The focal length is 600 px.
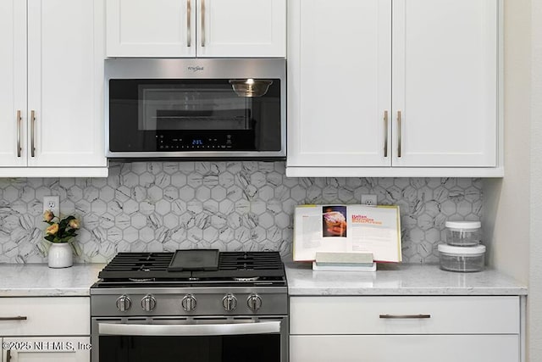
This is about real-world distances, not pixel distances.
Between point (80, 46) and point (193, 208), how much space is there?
91 cm

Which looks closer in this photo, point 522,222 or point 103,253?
point 522,222

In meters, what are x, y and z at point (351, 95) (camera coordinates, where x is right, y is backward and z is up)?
(0.35, -2.60, 0.37)

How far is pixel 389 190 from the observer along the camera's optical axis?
9.68 ft

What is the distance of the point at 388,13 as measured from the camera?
260 cm

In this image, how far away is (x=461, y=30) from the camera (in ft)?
8.57

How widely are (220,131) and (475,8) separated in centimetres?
123

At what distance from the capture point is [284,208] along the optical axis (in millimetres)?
2938

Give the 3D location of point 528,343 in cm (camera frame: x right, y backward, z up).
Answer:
(102, -238, -64)

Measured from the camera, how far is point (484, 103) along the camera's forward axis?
2.62m

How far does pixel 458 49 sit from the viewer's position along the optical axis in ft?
8.57

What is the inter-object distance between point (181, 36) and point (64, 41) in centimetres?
50

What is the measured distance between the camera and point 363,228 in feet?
9.18

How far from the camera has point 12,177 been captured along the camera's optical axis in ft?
9.18

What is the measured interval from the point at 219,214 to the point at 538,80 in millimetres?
1525

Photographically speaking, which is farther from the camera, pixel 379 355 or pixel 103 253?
pixel 103 253

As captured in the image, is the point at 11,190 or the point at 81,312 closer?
the point at 81,312

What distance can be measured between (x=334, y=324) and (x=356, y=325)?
87mm

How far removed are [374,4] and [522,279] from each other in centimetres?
130

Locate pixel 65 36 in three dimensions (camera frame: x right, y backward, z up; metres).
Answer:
(-0.88, -2.58, 0.62)

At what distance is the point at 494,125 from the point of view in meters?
2.62
